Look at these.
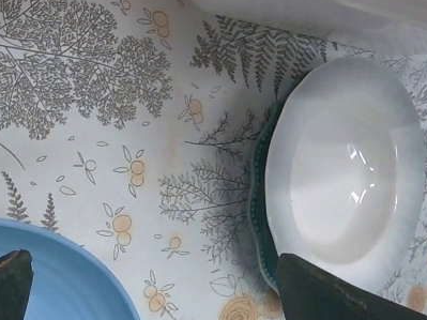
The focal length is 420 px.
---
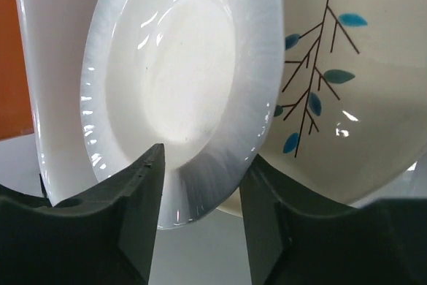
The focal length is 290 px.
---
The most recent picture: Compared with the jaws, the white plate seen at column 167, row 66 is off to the left.
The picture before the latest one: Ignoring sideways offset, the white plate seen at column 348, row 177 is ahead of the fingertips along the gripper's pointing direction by 16.4 cm.
